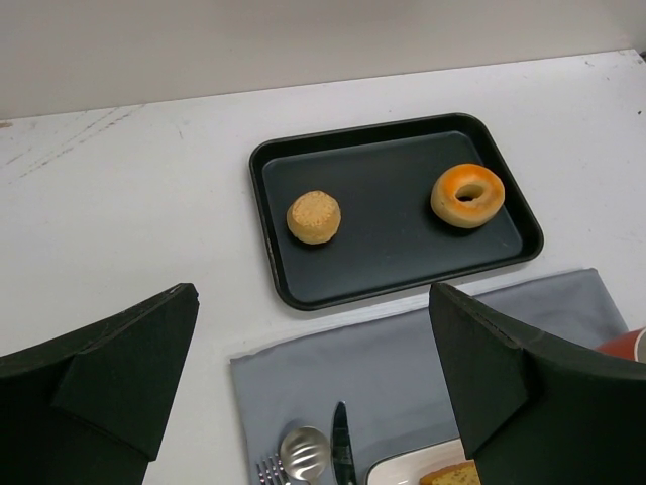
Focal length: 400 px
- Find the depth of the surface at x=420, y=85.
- Roughly 62.5 cm.
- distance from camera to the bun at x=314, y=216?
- Roughly 46.3 cm.
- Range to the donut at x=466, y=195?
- Roughly 51.6 cm.
